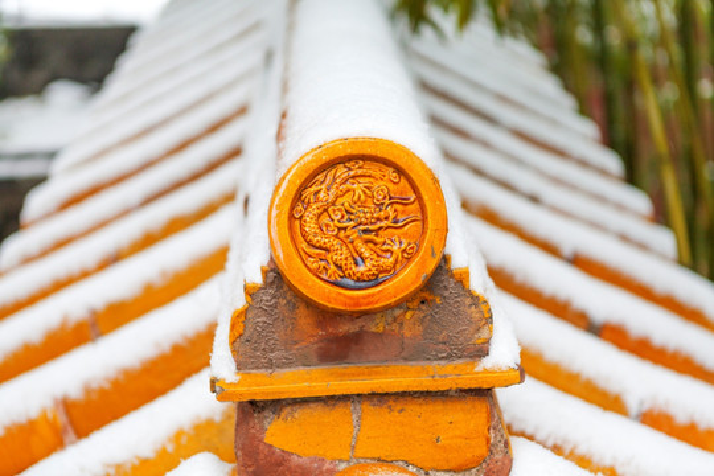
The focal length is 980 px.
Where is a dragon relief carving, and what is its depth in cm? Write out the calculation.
Location: (357, 224)
Opposite edges: (304, 259), (410, 188)
Apparent size = sqrt((410 - 304)^2 + (259 - 188)^2) = 128 px
Actual size: about 10.0 cm
Distance from the camera = focal length * actual size / apparent size = 980 * 10.0 / 128 = 76.6 cm
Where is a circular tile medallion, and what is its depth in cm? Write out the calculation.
Location: (357, 225)
Opposite edges: (278, 266), (438, 183)
Apparent size = sqrt((438 - 278)^2 + (266 - 183)^2) = 180 px
Actual size: about 14.1 cm
Distance from the camera = focal length * actual size / apparent size = 980 * 14.1 / 180 = 76.8 cm
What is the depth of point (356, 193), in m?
0.766
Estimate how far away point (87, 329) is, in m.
1.135
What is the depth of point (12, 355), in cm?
113.0
